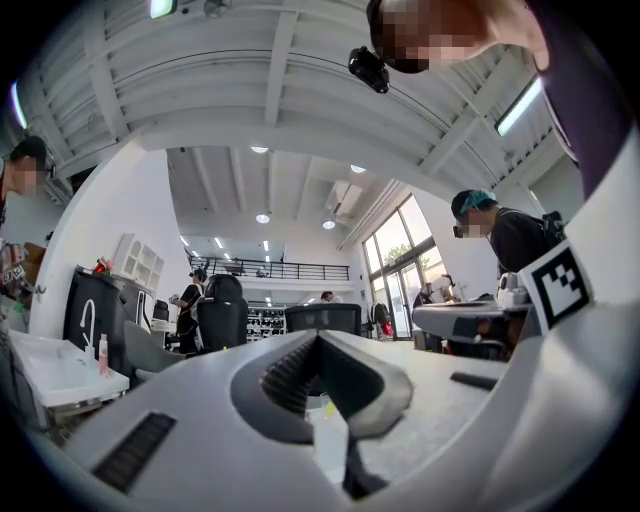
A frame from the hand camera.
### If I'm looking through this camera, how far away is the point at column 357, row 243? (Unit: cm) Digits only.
660.5

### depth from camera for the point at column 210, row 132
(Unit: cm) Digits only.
92.6

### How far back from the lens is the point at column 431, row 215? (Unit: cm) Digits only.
327.8

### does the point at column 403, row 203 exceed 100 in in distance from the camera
Yes

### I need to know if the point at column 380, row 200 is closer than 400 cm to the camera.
No

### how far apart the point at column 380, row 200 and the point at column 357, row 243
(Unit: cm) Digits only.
229.9

